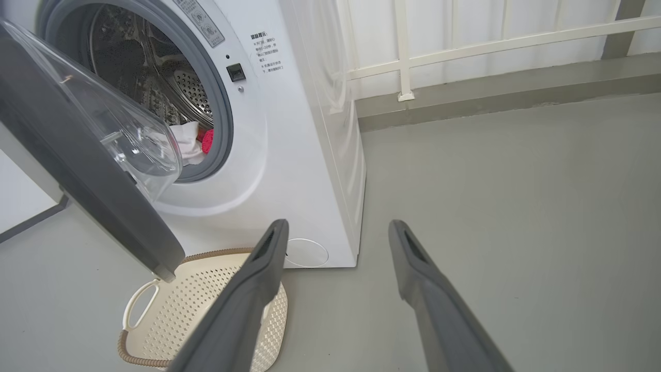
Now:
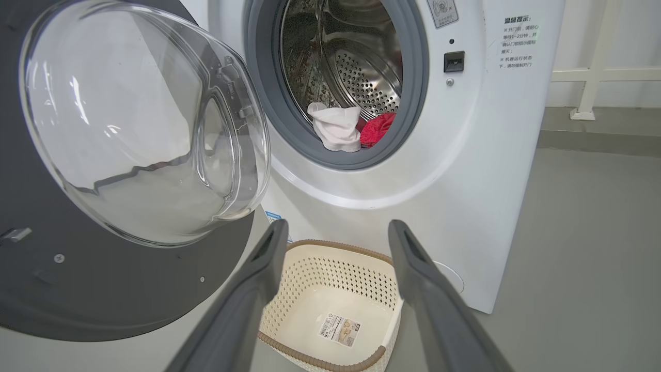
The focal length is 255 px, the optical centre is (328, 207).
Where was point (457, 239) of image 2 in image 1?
[303, 214]
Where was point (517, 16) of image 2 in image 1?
[258, 33]
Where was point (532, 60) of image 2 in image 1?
[282, 64]
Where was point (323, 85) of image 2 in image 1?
[169, 106]
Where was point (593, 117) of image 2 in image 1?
[412, 96]
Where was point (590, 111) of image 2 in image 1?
[410, 92]
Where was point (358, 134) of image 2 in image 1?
[200, 145]
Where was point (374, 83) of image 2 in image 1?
hidden
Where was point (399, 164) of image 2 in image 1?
[237, 164]
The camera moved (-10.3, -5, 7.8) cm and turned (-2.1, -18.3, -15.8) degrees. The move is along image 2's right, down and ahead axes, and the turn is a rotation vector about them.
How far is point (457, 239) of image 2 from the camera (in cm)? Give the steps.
In image 1: (303, 214)
Lens distortion: small
With the camera's turn undone = (303, 214) rotated by (2.1, 18.3, 15.8) degrees = (385, 209)
Parallax in x = 385 - 457 = -72 px
Pixels from centre = 385 - 328 = 57 px
Depth = (focal length × move right - pixels from centre × move ahead) / parallax = (255 × (-10.3) - 57 × 7.8) / (-72) = (-2626.5 - 444.6) / (-72) = -3071.1 / (-72) = 42.7 cm
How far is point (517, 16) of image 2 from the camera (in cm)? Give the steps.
In image 1: (258, 33)
Lens distortion: too large to triangulate
Estimated depth ≈ 22.8 cm
